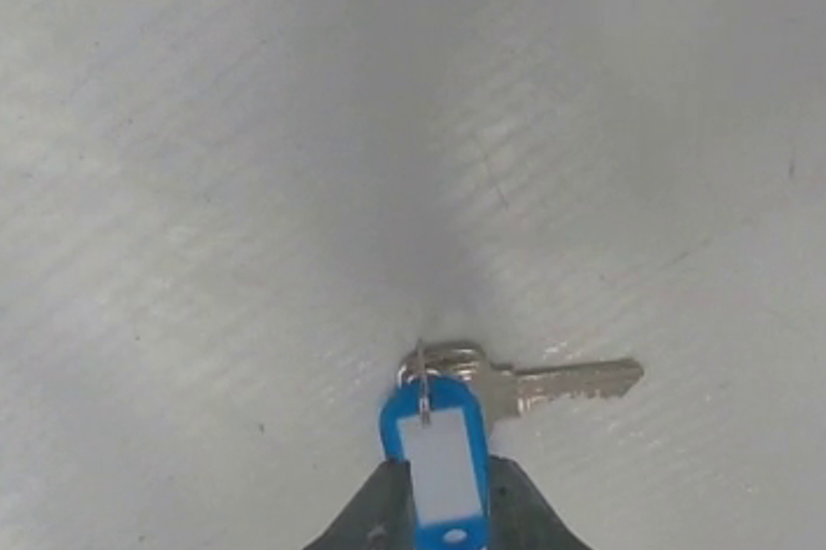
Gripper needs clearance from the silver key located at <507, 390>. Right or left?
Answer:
Left
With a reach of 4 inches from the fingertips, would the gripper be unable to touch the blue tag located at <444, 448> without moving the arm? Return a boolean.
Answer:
False
